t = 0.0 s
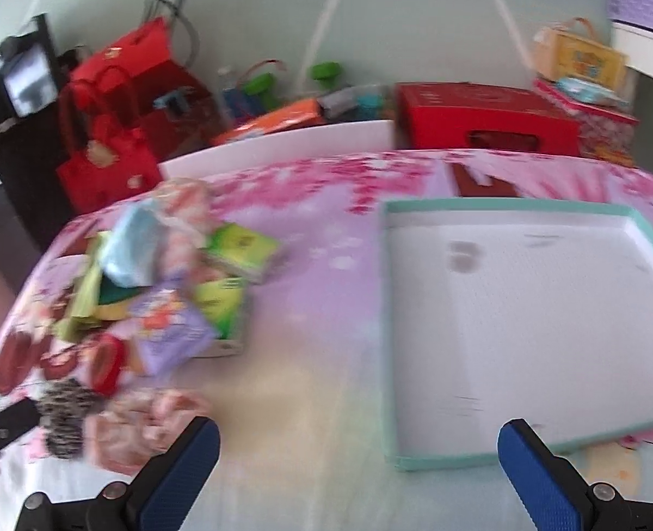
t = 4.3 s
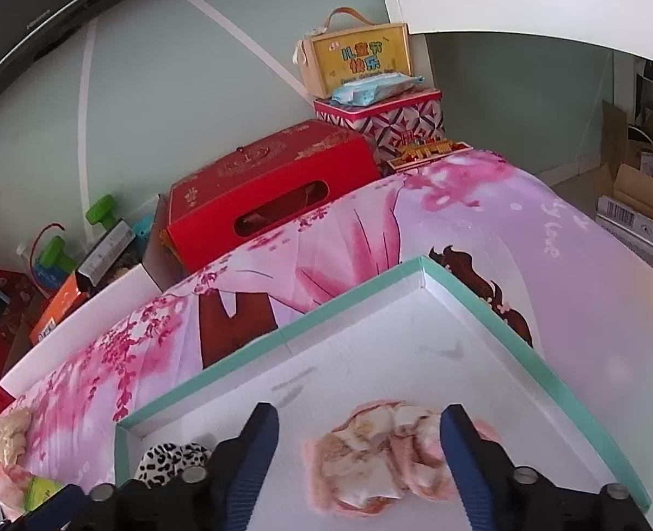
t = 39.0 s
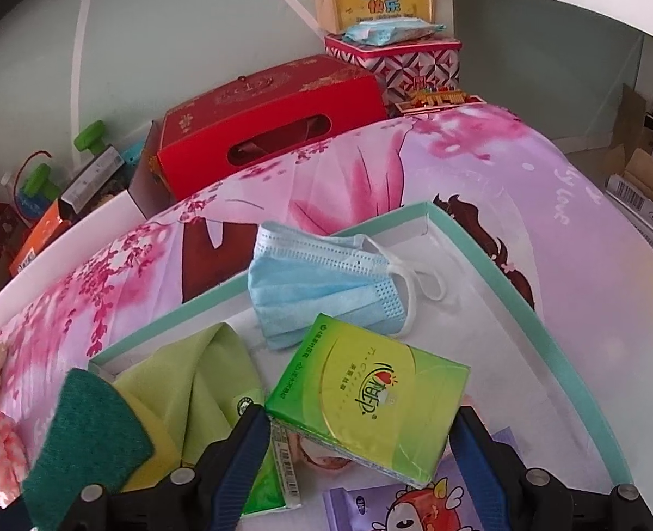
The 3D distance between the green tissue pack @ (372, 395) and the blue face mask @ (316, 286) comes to 3.9 inches.
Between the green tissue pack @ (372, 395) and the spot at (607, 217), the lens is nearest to the green tissue pack @ (372, 395).
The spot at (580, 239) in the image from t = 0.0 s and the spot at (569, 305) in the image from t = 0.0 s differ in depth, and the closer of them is the spot at (569, 305) in the image from t = 0.0 s.
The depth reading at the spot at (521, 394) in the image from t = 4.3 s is 6.6 inches.
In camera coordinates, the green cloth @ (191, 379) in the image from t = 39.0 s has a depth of 6.2 inches.
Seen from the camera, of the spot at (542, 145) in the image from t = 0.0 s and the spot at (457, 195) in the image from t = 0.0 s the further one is the spot at (542, 145) in the image from t = 0.0 s.
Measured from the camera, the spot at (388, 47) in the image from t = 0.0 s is 25.4 inches away.
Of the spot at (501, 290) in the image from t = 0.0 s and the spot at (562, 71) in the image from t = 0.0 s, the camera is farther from the spot at (562, 71) in the image from t = 0.0 s.
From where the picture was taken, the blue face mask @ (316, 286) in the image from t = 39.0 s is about 7.6 inches away.
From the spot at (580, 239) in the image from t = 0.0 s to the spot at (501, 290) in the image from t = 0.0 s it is 5.1 inches.
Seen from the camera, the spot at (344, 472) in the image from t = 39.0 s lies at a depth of 5.9 inches.
